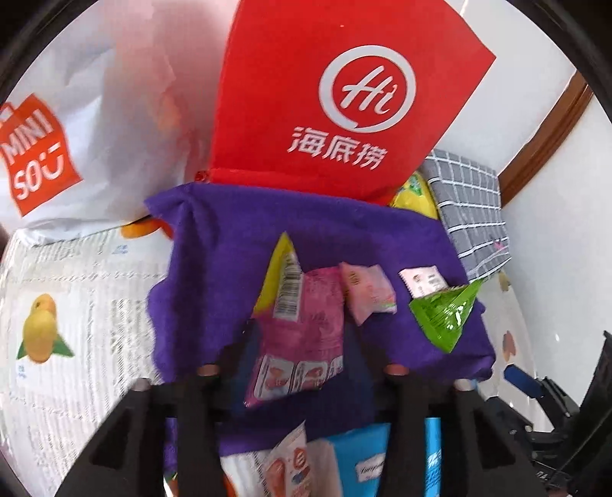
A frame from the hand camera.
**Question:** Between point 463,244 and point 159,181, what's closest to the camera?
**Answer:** Point 159,181.

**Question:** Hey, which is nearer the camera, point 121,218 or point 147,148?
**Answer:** Point 147,148.

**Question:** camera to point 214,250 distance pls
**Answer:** 19.6cm.

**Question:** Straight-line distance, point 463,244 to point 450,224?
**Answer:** 3.6cm.

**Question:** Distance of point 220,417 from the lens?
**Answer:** 6.4cm.

